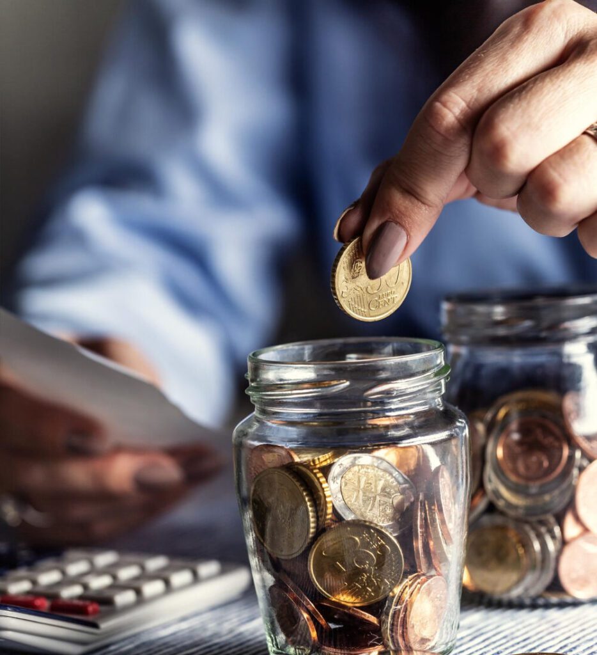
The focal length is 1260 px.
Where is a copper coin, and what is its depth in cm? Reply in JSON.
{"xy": [421, 536], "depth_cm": 33.1}
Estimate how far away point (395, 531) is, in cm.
32.7
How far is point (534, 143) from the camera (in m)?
0.33
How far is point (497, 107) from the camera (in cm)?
32.8
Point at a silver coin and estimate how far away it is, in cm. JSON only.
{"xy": [370, 490], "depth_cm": 32.5}
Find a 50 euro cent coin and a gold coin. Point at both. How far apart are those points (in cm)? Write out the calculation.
50 euro cent coin: pixel (365, 288), depth ≈ 36.5 cm
Gold coin: pixel (356, 563), depth ≈ 32.3 cm
Offset in the image plane ≈ 7.2 cm
Depth offset = 36.5 − 32.3 = 4.2 cm
Distance = √(offset in the image plane² + depth offset²) = √(7.2² + 4.2²) = 8.3 cm
